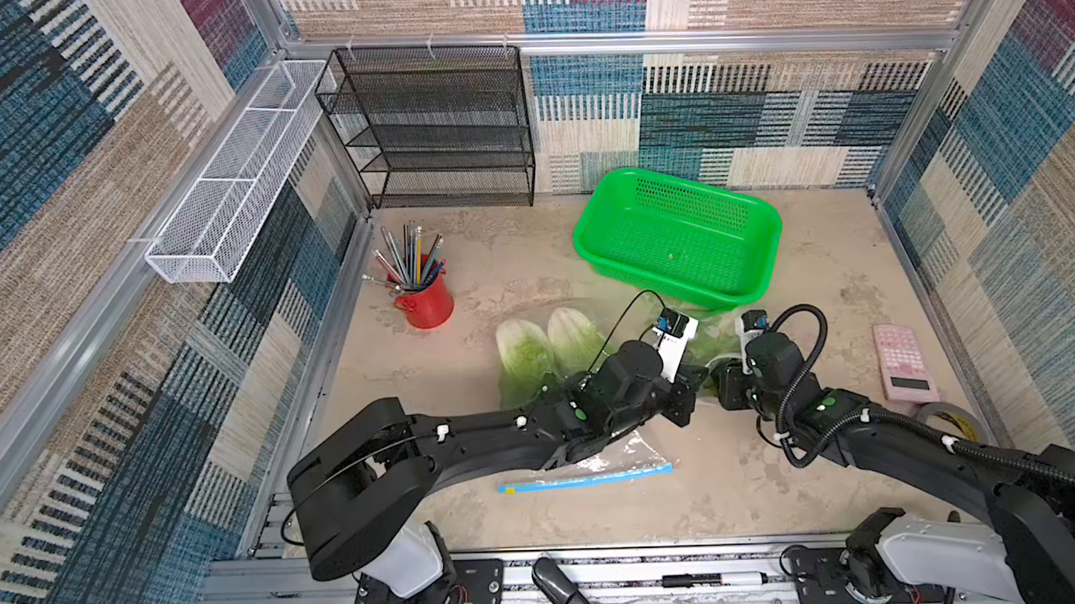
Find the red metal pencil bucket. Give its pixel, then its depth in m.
(427, 309), 1.039 m
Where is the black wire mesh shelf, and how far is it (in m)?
(422, 126), 1.114 m
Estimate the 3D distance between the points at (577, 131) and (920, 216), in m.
0.734
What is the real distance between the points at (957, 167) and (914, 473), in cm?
68.7
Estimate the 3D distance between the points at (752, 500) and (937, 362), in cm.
44.5
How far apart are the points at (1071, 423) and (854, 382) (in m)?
0.288
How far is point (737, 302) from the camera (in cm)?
94.7
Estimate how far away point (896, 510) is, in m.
0.678
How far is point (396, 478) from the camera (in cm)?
48.0
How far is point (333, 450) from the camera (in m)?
0.470
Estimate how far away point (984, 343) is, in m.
0.943
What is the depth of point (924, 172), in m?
1.099
